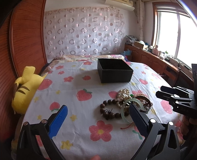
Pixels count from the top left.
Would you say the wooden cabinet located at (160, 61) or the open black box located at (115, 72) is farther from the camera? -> the wooden cabinet
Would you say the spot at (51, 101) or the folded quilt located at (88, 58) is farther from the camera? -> the folded quilt located at (88, 58)
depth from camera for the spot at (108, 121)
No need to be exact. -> approx. 17 cm
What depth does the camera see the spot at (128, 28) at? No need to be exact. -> approx. 175 cm
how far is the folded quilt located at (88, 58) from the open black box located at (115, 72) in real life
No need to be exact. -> approx. 113 cm
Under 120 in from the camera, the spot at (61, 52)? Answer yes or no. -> yes
